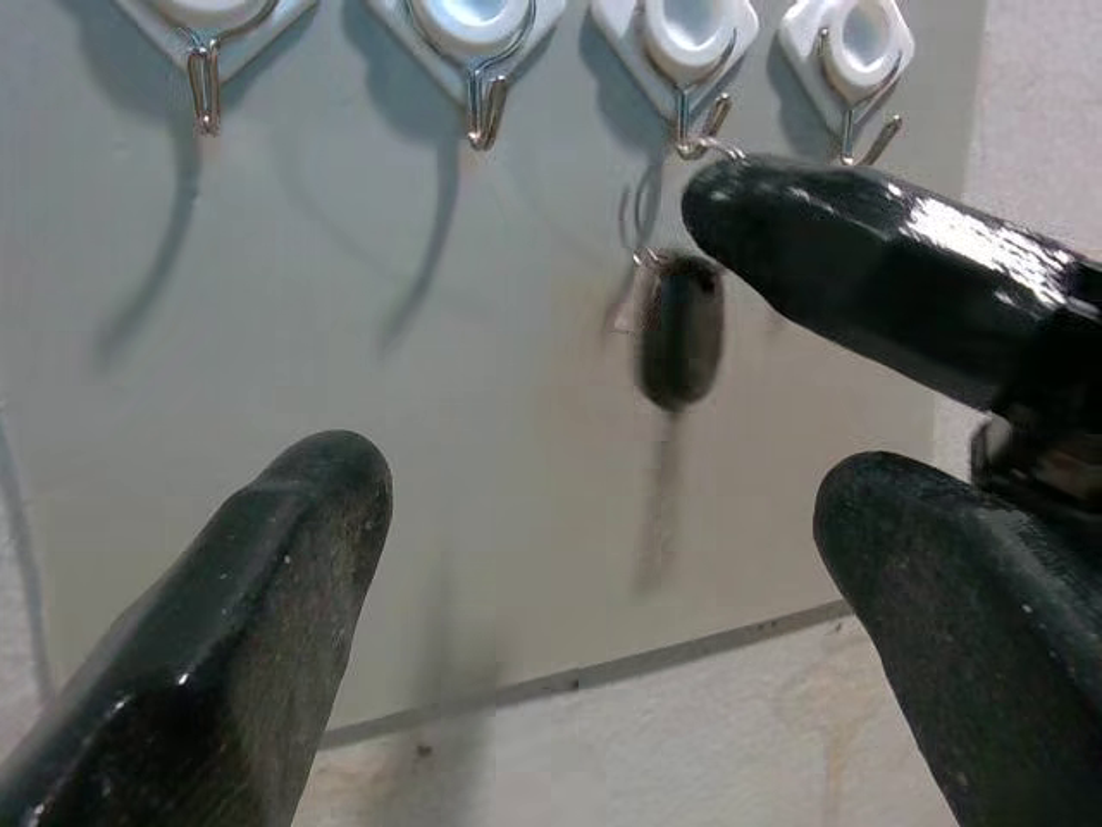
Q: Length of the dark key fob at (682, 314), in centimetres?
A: 3.7
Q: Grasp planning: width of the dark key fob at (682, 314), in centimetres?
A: 1.8
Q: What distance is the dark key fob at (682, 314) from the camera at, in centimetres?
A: 15.3
